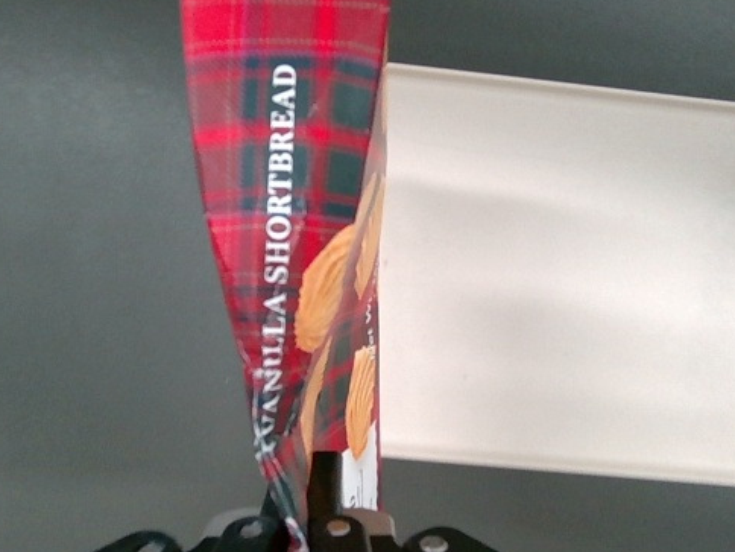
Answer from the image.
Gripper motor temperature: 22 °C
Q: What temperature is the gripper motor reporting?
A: The gripper motor is reporting 22 °C.
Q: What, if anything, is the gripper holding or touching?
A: The gripper is holding a red tartan packet of shortbread.
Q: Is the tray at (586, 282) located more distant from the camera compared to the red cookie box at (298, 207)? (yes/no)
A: yes
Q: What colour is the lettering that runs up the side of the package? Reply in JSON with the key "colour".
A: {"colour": "white"}
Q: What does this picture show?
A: A red tartan packet of vanilla shortbread is at a black gripper above a dark grey surface, with a cream-white rectangular tray-like object to the right.
